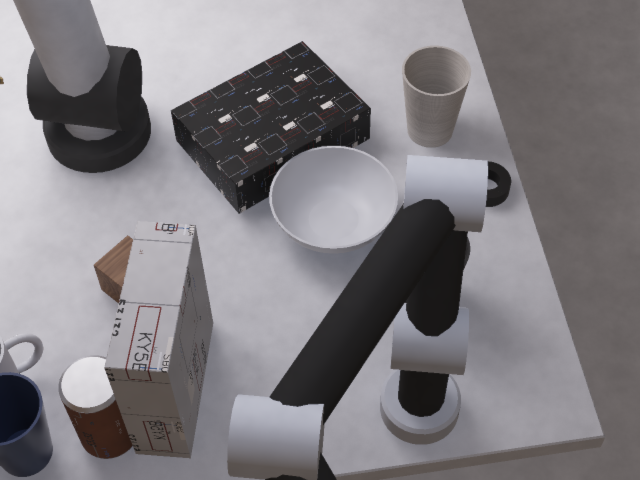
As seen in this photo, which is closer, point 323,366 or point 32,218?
point 323,366

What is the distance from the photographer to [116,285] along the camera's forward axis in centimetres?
126.5

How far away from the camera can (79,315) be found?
1.300 meters

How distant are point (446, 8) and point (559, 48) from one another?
2.811 feet

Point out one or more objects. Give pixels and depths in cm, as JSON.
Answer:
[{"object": "cup", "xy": [17, 420], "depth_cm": 119.6}, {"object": "can", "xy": [93, 408], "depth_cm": 109.6}]

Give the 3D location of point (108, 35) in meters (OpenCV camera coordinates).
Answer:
(-0.306, -0.296, 1.570)

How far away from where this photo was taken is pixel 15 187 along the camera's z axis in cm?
141.3

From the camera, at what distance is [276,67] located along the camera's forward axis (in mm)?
1444

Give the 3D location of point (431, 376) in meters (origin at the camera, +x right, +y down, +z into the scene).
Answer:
(0.113, 0.139, 1.104)

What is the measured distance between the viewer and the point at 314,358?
909 mm

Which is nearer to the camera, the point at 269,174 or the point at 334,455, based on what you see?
the point at 334,455

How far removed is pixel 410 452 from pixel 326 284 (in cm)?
23.8

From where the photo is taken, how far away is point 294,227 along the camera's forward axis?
1.355 meters

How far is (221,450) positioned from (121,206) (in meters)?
0.367

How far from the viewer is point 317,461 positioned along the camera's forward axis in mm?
870

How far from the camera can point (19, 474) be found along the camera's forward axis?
1.174 meters

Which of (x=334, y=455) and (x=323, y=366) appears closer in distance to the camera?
(x=323, y=366)

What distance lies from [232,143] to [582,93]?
1.160 meters
